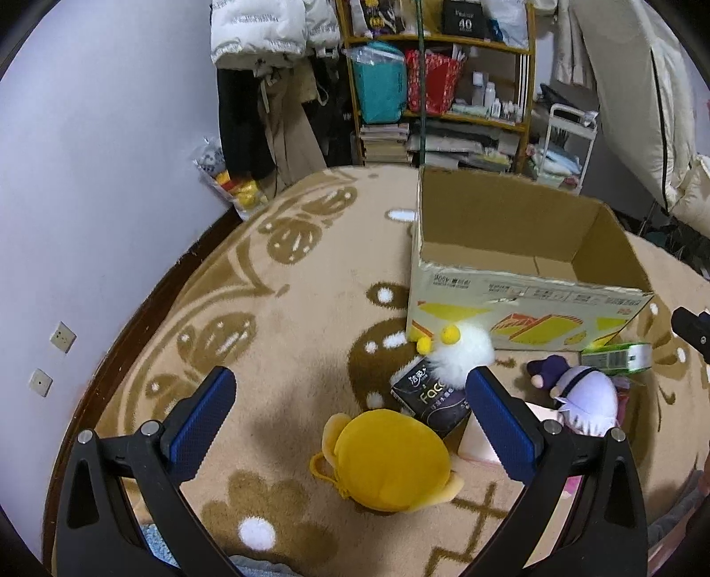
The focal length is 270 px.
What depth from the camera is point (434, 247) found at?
0.327 meters

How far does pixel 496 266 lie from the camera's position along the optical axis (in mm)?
303

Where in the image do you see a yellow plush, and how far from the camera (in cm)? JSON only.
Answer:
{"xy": [391, 462], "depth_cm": 16.2}

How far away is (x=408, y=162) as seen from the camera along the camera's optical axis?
3.356 feet

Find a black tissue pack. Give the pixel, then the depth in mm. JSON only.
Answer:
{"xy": [428, 395], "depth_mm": 209}

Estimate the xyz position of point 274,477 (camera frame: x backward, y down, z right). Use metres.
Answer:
(-0.187, 0.160, -0.065)

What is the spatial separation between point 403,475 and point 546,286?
165 millimetres

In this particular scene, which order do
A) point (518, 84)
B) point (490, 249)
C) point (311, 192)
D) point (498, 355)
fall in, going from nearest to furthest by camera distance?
point (498, 355) → point (490, 249) → point (311, 192) → point (518, 84)

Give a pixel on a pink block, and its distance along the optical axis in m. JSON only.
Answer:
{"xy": [477, 442], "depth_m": 0.161}

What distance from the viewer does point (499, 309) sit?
0.619 feet

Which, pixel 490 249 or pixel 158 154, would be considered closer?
pixel 490 249

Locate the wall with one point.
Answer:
(67, 222)

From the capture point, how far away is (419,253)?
180 millimetres

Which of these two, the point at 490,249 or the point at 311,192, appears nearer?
the point at 490,249

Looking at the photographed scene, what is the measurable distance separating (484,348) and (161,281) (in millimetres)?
1157

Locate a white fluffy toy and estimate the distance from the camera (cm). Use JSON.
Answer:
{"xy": [462, 351], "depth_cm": 19.9}

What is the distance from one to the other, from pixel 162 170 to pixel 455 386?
3.761ft

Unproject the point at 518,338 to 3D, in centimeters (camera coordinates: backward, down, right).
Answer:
(-21.9, 4.6, 15.7)

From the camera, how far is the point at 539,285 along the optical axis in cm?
15.8

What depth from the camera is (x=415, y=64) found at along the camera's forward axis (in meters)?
0.707

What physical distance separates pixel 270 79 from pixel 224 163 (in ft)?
1.246

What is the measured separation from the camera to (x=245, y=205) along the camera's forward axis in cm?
107.9
